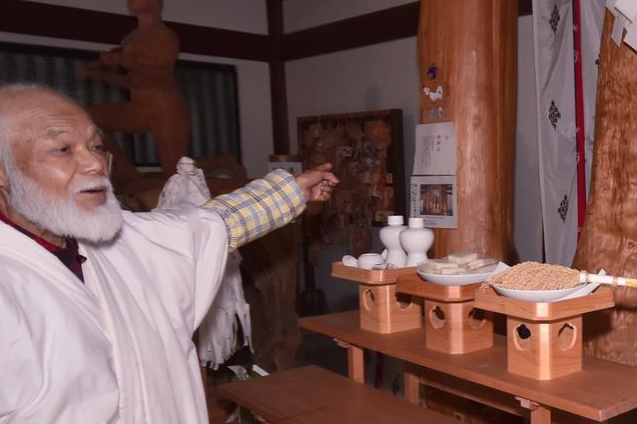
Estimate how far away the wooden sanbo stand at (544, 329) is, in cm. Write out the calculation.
Edges: (474, 306), (614, 306)
Physical size ≈ 38.3 cm
Size in the image = 614 - 474 = 140 px
Focal length ≈ 660 px
Depth = focal length · physical size / size in the image = 660 · 38.3 / 140 = 180.6 cm
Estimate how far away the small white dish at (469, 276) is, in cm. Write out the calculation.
Edges: (417, 272), (509, 267)
Physical size ≈ 27.6 cm
Size in the image = √((509 - 417)² + (272 - 267)²) = 92 px
Depth = focal length · physical size / size in the image = 660 · 27.6 / 92 = 198.0 cm
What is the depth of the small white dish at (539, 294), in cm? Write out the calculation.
Edges: (495, 291), (597, 287)
Physical size ≈ 26.4 cm
Size in the image = √((597 - 495)² + (291 - 287)²) = 102 px
Depth = focal length · physical size / size in the image = 660 · 26.4 / 102 = 170.8 cm
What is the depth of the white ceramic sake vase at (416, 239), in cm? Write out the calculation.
Edges: (416, 217), (416, 267)
Physical size ≈ 17.3 cm
Size in the image = 267 - 217 = 50 px
Depth = focal length · physical size / size in the image = 660 · 17.3 / 50 = 228.4 cm
